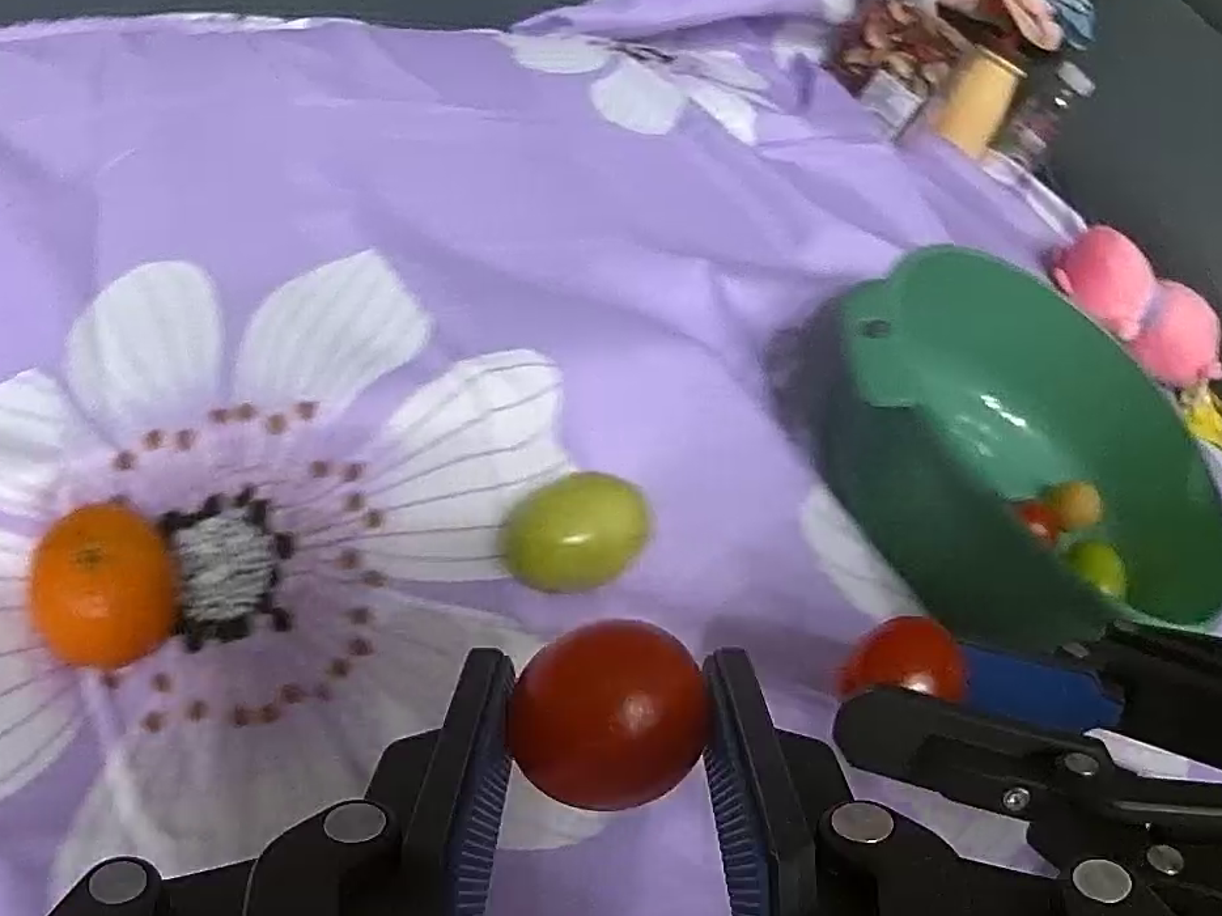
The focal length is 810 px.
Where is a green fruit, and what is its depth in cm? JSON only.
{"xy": [577, 530], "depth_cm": 23.5}
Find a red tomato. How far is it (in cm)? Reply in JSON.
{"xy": [606, 717], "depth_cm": 10.2}
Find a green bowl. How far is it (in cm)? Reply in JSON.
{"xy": [946, 339], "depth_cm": 36.8}
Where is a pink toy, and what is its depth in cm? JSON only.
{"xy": [1144, 300], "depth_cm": 56.8}
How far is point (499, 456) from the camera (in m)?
0.252
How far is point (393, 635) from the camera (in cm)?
22.2
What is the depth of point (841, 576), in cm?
25.8
